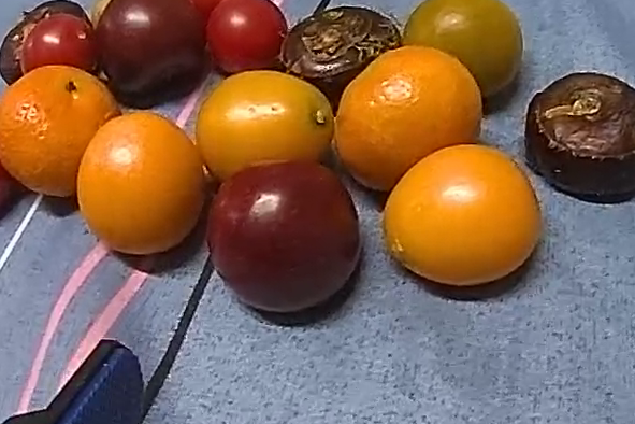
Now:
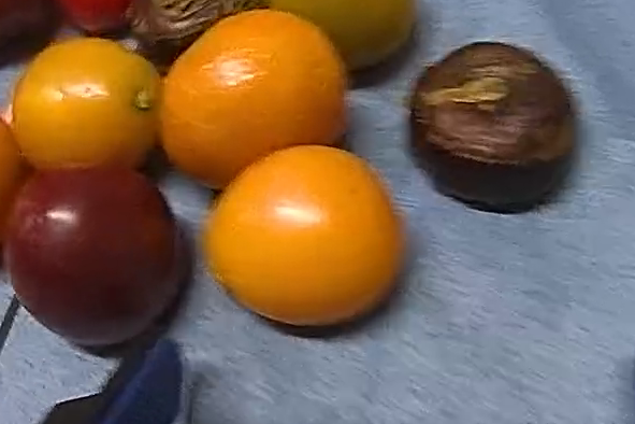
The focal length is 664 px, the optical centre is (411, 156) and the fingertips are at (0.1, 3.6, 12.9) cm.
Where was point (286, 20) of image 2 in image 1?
[436, 53]
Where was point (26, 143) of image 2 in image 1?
[211, 154]
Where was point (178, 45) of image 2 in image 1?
[330, 82]
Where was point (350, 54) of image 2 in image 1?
[480, 83]
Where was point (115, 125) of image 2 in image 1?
[297, 135]
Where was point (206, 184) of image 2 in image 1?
[368, 184]
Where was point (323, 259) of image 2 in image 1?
[487, 228]
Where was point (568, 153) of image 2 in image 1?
out of view
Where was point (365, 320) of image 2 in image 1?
[510, 283]
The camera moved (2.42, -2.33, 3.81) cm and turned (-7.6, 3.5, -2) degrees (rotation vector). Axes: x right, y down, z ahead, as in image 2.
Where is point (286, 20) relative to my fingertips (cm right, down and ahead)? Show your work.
Match in image 1: (436, 53)
Lens distortion: small
Without the rotation = (436, 53) rotated by (7.6, -3.5, 2) degrees = (401, -39)
Disparity in x = 401 - 286 = 115 px
Pixels from centre = 401 - 411 = -10 px
Depth = (focal length × move right - pixels from centre × move ahead) / disparity = (664 × 2.42 - (-10) × 3.81) / 115 = (1606.88 - (-38.1)) / 115 = 1644.98 / 115 = 14.3 cm
Right of the camera = (x - centre x) × depth / focal length = (286 - 411) × 14.3 / 664 = -2.7 cm
Down from the camera = (y - centre y) × depth / focal length = (20 - 156) × 14.3 / 664 = -2.9 cm
Offset = (right, down, depth) - fingertips = (-2.7, -2.9, 14.3) - (0.1, 3.6, 12.9) = (-2.8, -6.5, 1.4) cm
Between the fingers? no
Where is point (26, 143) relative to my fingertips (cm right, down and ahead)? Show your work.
Match in image 1: (211, 154)
Lens distortion: too large to triangulate
Depth by eye ≈ 13.6 cm
Right of the camera ≈ -9.0 cm
Down from the camera ≈ -0.3 cm
Offset = (right, down, depth) - fingertips = (-9.0, -0.3, 13.6) - (0.1, 3.6, 12.9) = (-9.1, -3.9, 0.7) cm
Between the fingers? no
